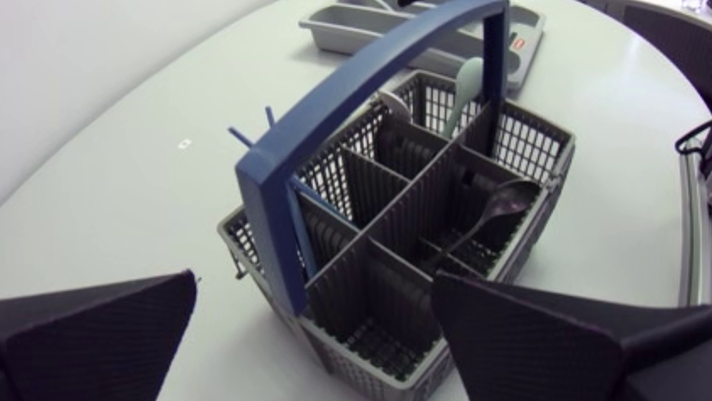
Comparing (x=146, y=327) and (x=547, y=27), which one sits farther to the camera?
(x=547, y=27)

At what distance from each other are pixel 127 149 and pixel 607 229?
62.7 centimetres

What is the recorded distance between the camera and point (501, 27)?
23.1cm

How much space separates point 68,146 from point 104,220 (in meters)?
0.258

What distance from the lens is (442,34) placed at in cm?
16.9

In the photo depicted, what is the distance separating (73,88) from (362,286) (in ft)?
2.073

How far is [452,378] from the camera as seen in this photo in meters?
0.264

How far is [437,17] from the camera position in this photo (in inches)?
6.71

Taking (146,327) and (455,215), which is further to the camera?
(455,215)

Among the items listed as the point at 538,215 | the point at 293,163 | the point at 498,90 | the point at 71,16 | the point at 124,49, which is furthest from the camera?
the point at 124,49

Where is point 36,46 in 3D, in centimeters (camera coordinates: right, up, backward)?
(-52.2, 25.6, -43.2)

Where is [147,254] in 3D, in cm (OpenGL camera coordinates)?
(-22.1, -6.0, -36.5)

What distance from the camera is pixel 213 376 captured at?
27.7 centimetres

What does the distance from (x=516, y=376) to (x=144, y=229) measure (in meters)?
0.421

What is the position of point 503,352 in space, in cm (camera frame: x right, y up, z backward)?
(3.2, -3.3, -7.4)

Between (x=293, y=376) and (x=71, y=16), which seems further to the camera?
(x=71, y=16)

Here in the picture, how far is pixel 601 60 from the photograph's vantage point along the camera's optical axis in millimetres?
537

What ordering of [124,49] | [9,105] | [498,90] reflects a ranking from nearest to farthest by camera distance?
[498,90] < [9,105] < [124,49]

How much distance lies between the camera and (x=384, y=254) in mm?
219

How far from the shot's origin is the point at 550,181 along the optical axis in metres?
0.227

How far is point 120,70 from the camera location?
0.600 m

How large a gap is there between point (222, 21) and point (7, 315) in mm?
871

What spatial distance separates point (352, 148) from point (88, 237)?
35.0 cm
